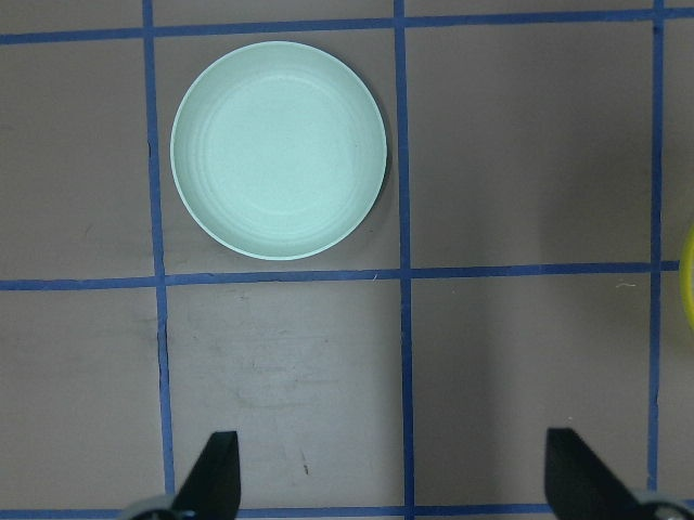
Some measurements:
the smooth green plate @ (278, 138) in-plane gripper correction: Left 8.2 cm, up 14.2 cm
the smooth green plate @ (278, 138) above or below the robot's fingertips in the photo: Above
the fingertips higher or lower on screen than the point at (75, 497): Higher
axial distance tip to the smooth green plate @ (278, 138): 33.9 cm
